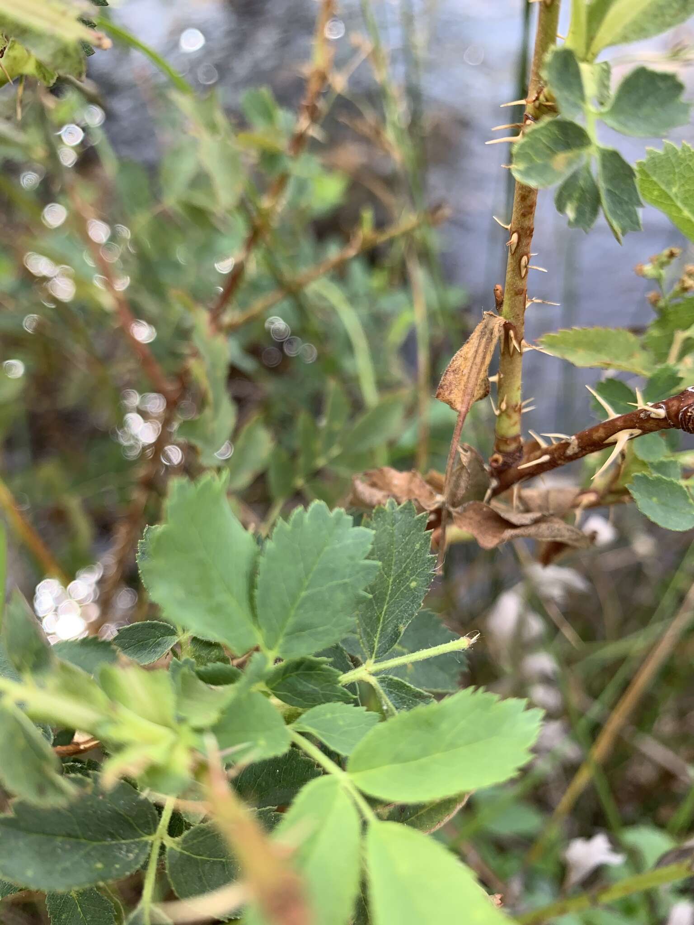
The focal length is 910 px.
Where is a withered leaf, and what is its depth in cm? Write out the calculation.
Pixel: (514, 525)
Edges: (453, 518), (590, 538)
Span in pixels = √((590 - 453)² + (538 - 518)²) = 138 px
True span ≈ 2.7 cm
Distance = focal length · true span / span in pixels = 910 · 2.7 / 138 = 17.8 cm
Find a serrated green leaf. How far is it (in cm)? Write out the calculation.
Pixel: (445, 747)
Edges: (351, 773), (537, 721)
Span in pixels = √((537 - 351)² + (773 - 721)²) = 193 px
True span ≈ 2.8 cm
Distance = focal length · true span / span in pixels = 910 · 2.8 / 193 = 13.2 cm
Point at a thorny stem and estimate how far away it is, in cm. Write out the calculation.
Pixel: (335, 263)
Edges: (220, 324), (444, 208)
Span in pixels = √((444 - 220)² + (324 - 208)²) = 252 px
True span ≈ 8.7 cm
Distance = focal length · true span / span in pixels = 910 · 8.7 / 252 = 31.4 cm
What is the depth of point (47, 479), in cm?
39.3
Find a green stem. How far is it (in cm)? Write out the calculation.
Pixel: (405, 660)
Edges: (339, 678), (474, 639)
Span in pixels = √((474 - 339)² + (678 - 639)²) = 141 px
True span ≈ 2.3 cm
Distance = focal length · true span / span in pixels = 910 · 2.3 / 141 = 14.8 cm
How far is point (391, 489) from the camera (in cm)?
19.6
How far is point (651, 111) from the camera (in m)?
0.159
